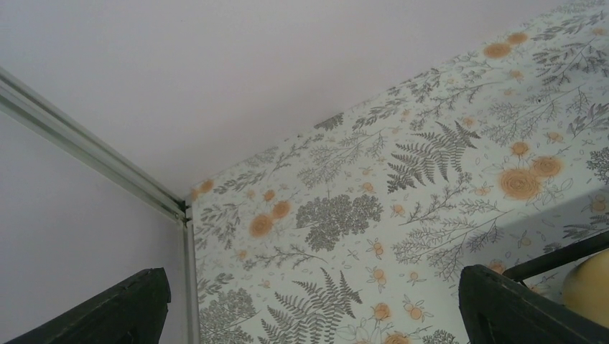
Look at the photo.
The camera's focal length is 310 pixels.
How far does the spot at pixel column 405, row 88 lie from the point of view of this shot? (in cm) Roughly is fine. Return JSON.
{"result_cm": 55}

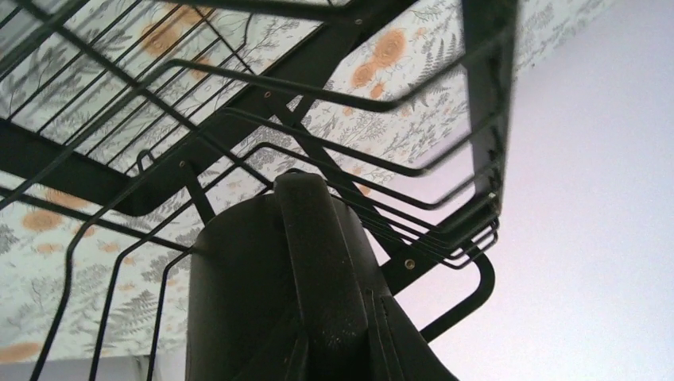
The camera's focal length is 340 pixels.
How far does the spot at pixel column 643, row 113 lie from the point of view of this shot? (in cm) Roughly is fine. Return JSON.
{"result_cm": 51}

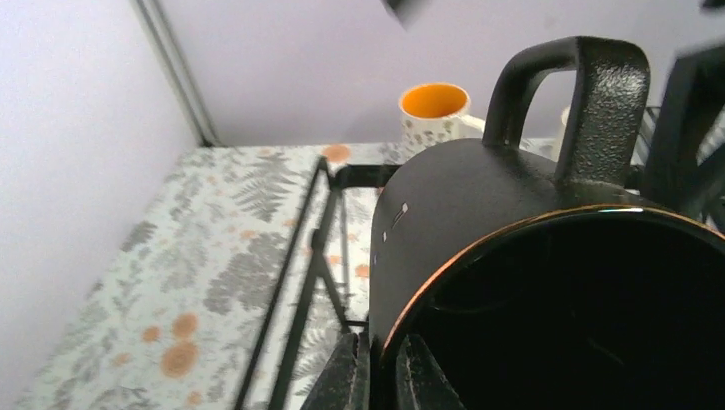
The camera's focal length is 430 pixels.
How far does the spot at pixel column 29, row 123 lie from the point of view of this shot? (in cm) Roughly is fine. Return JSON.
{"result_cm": 47}

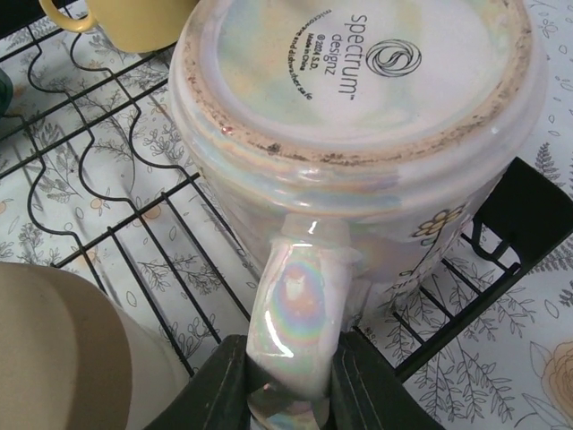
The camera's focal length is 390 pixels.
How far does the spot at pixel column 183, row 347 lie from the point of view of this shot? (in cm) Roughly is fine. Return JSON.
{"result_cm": 20}

